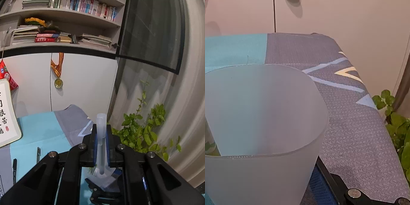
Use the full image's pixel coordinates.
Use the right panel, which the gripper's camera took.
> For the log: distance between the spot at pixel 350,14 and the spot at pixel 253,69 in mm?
They're about 577 mm apart.
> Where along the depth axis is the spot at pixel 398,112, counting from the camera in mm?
The spot at pixel 398,112 sits about 871 mm away.
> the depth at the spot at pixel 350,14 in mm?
Depth: 577 mm.
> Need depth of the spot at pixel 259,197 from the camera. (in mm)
Its depth is about 82 mm.
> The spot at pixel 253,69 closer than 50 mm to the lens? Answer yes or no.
no
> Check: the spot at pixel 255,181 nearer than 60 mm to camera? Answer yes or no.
no
